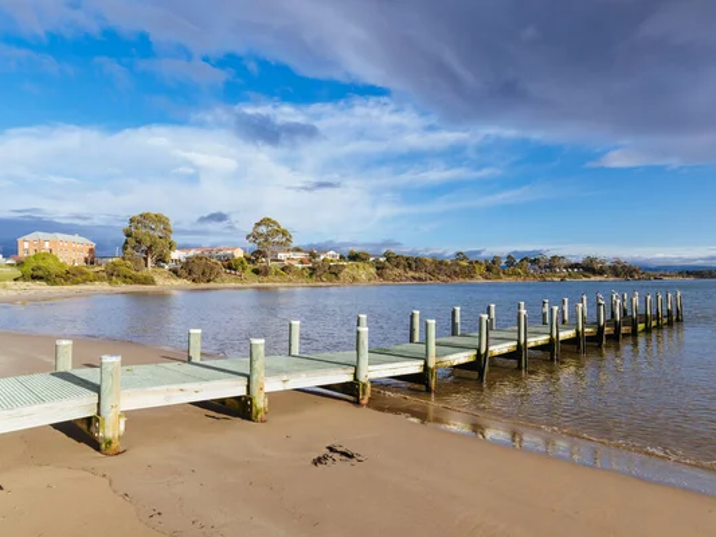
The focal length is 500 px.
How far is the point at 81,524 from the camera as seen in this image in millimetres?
5159

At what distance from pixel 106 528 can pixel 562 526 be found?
193 inches

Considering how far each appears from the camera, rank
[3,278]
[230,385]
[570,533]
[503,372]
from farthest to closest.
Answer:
[3,278], [503,372], [230,385], [570,533]

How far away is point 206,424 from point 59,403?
8.40 feet

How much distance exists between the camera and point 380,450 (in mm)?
7894

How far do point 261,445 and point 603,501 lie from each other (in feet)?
16.2

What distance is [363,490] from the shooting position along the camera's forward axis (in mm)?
6311

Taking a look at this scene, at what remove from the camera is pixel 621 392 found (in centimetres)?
1344

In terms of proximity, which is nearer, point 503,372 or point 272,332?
point 503,372

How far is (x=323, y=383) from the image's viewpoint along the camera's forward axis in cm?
1039

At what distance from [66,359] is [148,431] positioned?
7.48 feet

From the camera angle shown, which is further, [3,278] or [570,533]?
[3,278]

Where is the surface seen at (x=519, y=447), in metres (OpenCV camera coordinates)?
(2.78, 3.09, 8.53)

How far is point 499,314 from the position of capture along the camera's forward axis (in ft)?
121

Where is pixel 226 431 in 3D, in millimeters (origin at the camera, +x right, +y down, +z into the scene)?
(-2225, 2766, 8434)

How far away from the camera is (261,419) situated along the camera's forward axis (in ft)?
29.7

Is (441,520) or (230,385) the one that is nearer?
(441,520)

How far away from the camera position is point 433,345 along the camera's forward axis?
41.2 ft

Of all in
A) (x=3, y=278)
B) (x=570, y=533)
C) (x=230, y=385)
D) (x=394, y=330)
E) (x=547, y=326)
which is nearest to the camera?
(x=570, y=533)

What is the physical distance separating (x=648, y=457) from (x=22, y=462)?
9.66m

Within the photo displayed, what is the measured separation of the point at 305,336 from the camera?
2319cm

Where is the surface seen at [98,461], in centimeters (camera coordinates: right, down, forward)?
(-356, 265, 687)

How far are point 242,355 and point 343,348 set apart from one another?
3.91 m
